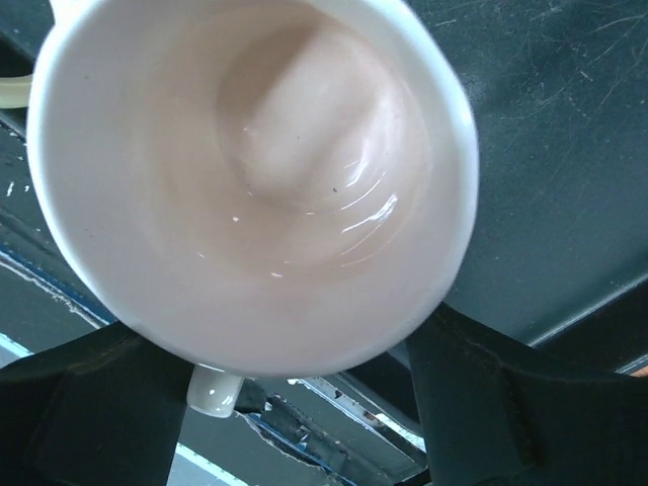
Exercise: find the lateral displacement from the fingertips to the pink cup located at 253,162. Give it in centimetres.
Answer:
1.6 cm to the left
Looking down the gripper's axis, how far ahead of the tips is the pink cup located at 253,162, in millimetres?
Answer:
Roughly 24 mm
